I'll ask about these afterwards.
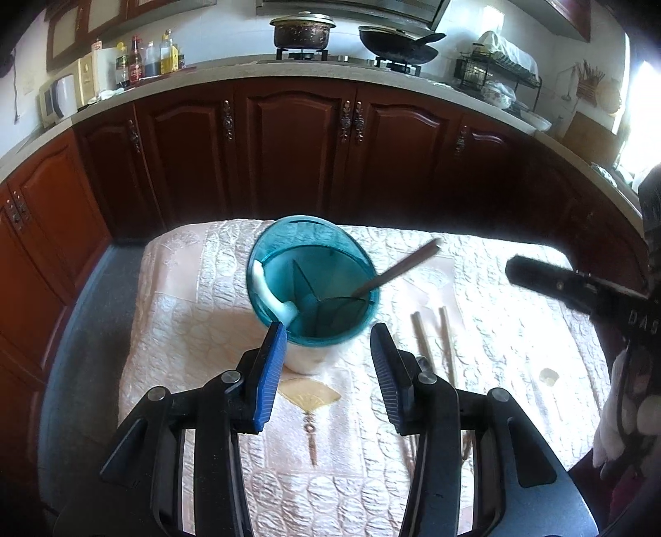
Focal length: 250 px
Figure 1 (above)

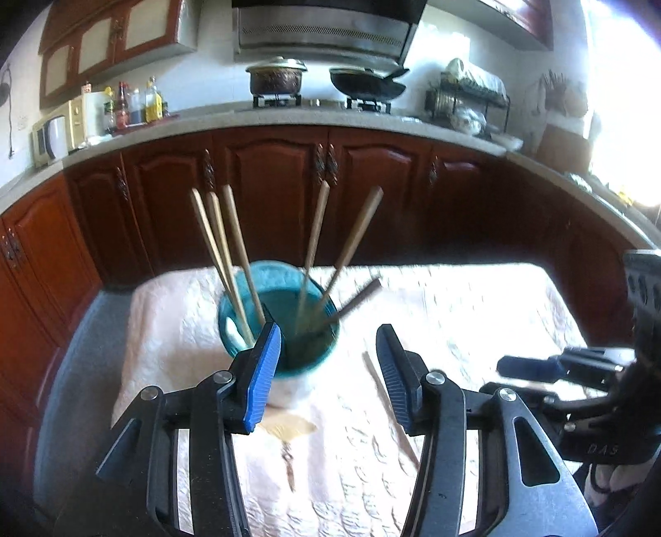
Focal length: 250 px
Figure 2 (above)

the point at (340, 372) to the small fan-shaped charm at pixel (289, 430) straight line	10.7 centimeters.
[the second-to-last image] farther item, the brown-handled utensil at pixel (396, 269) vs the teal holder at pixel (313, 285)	The teal holder.
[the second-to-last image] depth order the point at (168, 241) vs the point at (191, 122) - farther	The point at (191, 122).
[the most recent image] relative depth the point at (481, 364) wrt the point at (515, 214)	-51.5 centimeters.
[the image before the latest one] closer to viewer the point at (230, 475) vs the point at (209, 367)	The point at (230, 475).
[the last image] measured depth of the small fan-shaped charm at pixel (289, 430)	25.6 centimeters.
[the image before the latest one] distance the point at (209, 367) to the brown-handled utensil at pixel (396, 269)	23.9 centimeters.
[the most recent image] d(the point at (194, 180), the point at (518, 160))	128.9 centimeters.
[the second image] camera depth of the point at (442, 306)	40.8 centimeters.
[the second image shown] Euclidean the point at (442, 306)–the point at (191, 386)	41.1 centimeters.
